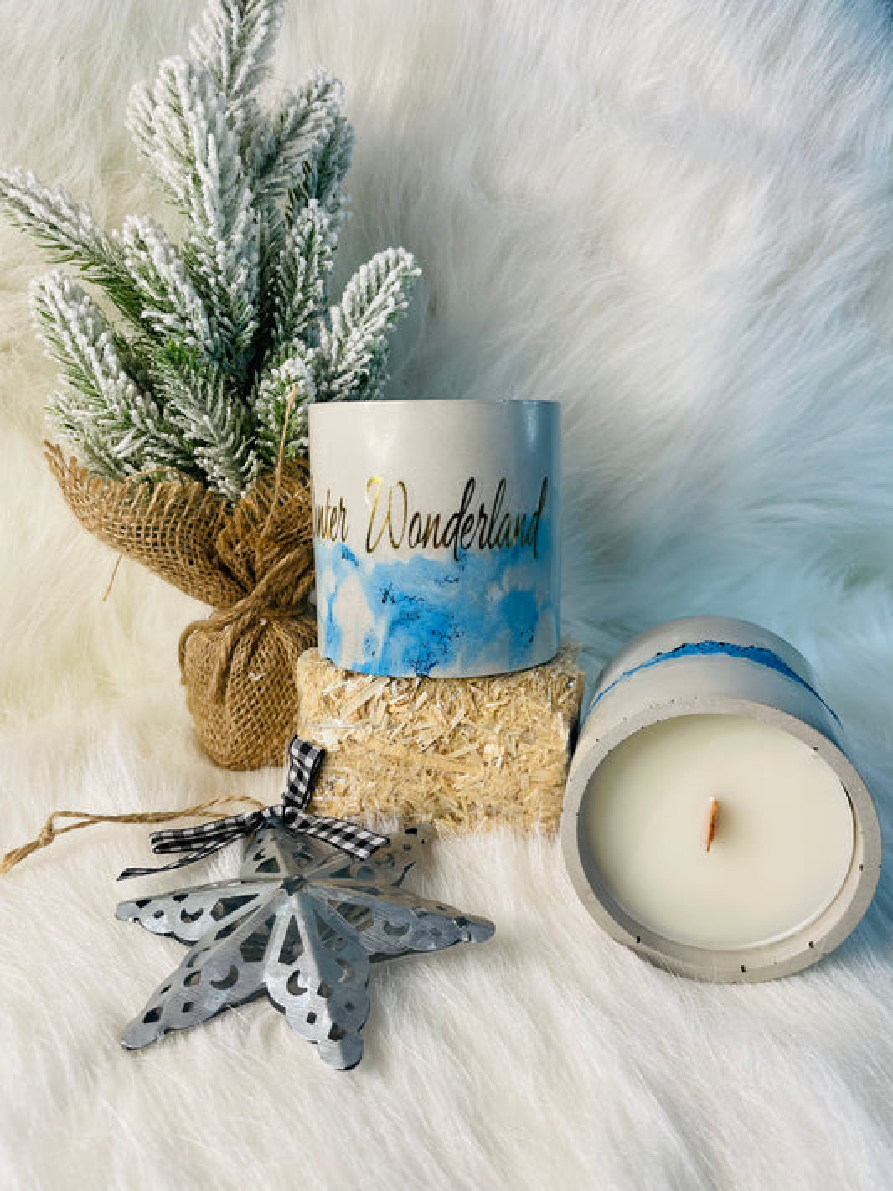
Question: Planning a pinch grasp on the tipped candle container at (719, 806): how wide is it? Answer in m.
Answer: 0.09 m

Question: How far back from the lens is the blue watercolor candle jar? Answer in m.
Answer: 0.47 m

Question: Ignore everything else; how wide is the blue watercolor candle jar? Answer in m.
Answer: 0.09 m

